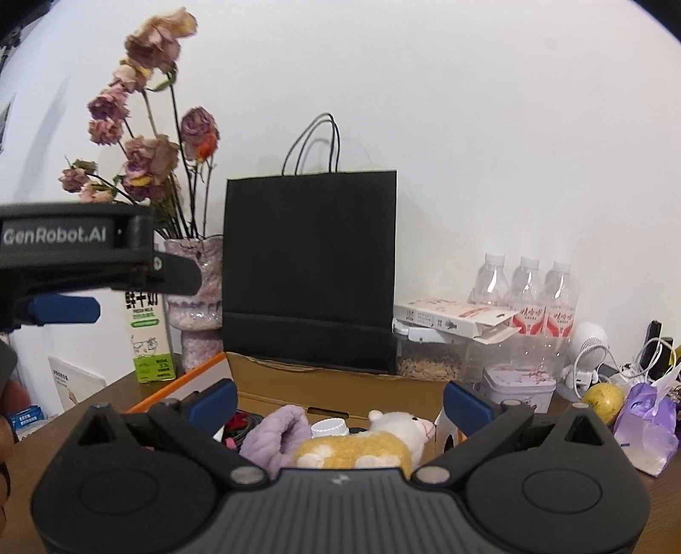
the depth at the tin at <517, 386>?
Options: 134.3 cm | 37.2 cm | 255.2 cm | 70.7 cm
37.2 cm
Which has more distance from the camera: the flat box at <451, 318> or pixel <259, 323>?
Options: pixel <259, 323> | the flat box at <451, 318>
pixel <259, 323>
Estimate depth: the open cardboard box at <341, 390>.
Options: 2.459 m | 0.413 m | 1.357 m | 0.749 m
0.413 m
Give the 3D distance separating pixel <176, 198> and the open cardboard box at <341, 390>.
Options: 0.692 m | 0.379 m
0.379 m
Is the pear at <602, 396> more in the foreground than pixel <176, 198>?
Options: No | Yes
Yes
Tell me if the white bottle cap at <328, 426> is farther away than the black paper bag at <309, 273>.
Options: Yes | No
No
